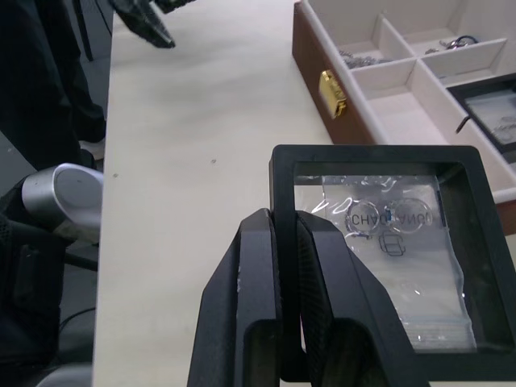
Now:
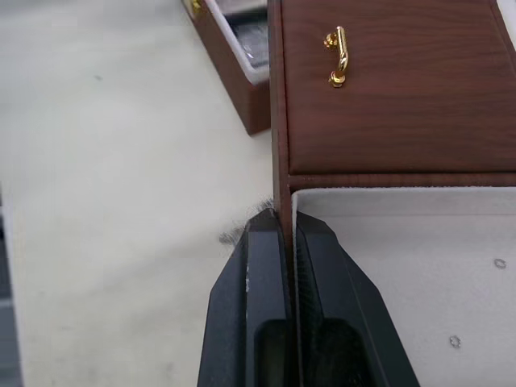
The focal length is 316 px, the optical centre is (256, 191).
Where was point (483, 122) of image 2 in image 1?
out of view
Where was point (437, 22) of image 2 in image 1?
out of view
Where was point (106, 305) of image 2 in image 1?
out of view
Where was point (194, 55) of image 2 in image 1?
hidden
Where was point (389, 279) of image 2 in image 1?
out of view
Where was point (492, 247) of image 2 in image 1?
out of view
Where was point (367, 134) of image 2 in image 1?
out of view
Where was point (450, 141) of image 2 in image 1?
out of view
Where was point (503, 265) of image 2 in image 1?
out of view
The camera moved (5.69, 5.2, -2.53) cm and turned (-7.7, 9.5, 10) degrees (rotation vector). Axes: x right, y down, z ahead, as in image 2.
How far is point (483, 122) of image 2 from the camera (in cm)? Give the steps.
In image 1: out of view, so can't triangulate
Estimated depth ≈ 9.9 cm
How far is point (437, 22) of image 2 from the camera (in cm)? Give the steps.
In image 1: out of view, so can't triangulate
Estimated depth ≈ 11.2 cm
